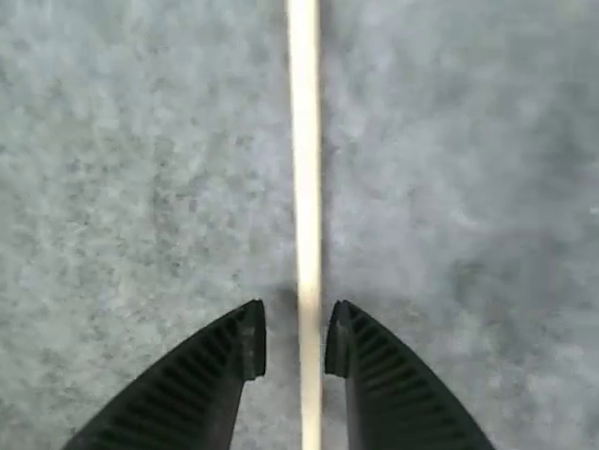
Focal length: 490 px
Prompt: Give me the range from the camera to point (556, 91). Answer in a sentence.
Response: That's 116 mm.

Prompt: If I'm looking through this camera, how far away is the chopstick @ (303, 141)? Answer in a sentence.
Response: I'd say 113 mm.

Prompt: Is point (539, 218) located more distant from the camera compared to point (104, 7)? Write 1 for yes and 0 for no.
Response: 1

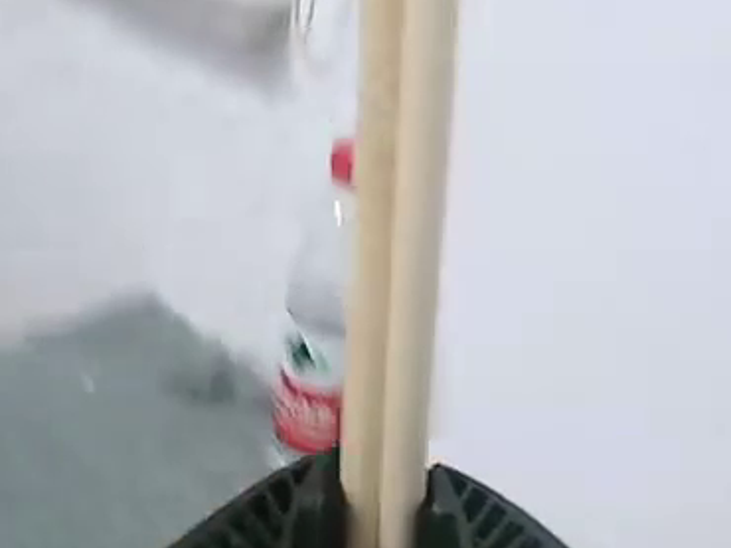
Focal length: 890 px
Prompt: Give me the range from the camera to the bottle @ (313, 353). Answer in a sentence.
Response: That's 530 mm.

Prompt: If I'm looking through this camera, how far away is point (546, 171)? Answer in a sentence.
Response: I'd say 474 mm.

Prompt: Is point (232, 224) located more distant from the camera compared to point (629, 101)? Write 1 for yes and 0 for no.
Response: 1

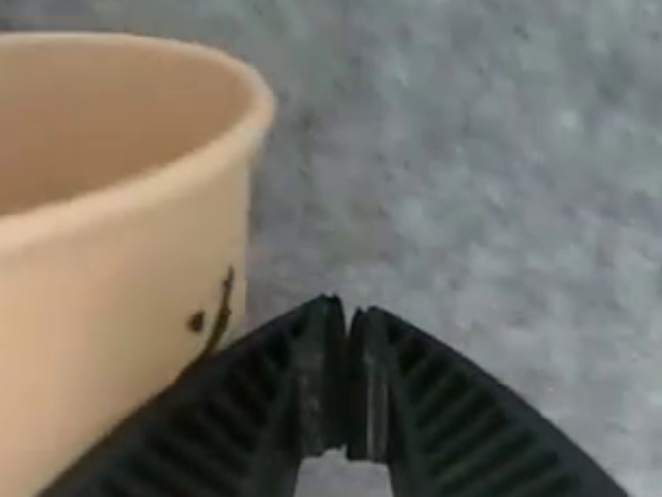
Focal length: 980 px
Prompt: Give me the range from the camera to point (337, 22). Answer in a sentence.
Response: That's 152 mm.

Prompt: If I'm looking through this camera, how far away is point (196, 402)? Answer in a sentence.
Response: I'd say 111 mm.

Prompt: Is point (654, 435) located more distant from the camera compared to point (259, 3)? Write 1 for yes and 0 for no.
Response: 1

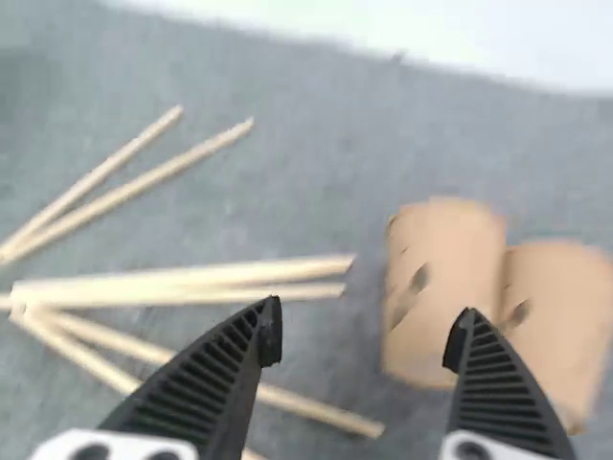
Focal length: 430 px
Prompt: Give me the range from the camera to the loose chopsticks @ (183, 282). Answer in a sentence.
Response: That's 246 mm.

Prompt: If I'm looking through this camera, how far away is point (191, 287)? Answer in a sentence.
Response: I'd say 245 mm.

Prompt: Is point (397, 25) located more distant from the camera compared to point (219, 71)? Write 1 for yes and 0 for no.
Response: 1

